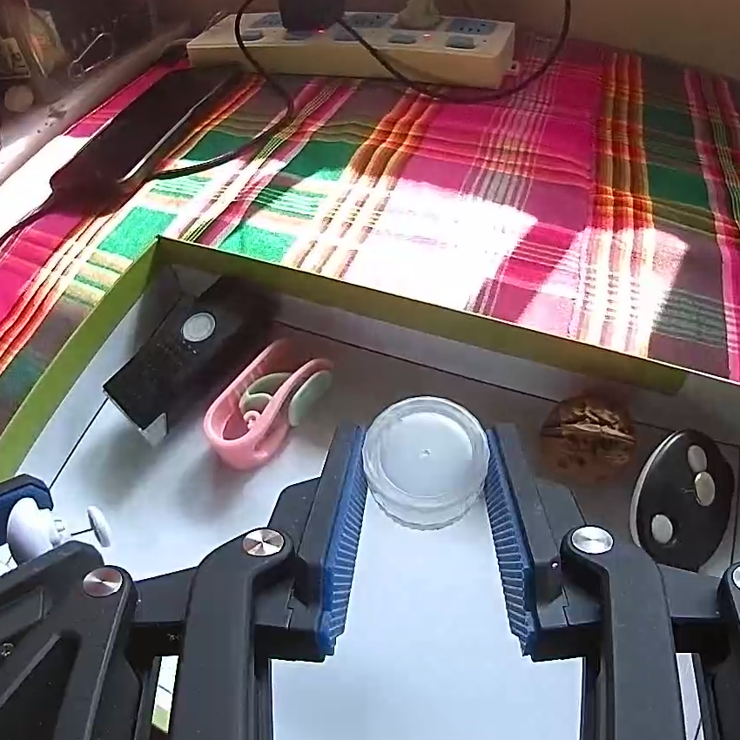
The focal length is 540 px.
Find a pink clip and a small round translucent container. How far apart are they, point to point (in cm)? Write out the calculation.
Pink clip: pixel (246, 442), depth ≈ 15.8 cm
Small round translucent container: pixel (425, 450), depth ≈ 11.1 cm
Offset across the image ≈ 5.7 cm
Depth offset = 15.8 - 11.1 = 4.7 cm
Total distance = √(offset across the image² + depth offset²) = √(5.7² + 4.7²) = 7.4 cm
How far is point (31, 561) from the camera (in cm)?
8.9
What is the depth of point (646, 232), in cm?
23.8
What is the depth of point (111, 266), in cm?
23.8
